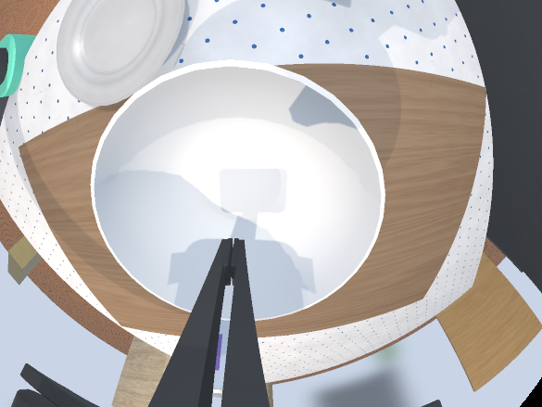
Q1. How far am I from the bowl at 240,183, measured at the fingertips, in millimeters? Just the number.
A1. 96

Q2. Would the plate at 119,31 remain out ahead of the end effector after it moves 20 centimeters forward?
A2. No

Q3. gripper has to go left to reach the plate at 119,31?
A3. Yes

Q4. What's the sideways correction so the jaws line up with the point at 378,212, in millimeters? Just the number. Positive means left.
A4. -85

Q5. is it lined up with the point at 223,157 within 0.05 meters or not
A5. Yes

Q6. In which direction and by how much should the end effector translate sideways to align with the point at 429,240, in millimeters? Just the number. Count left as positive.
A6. -265

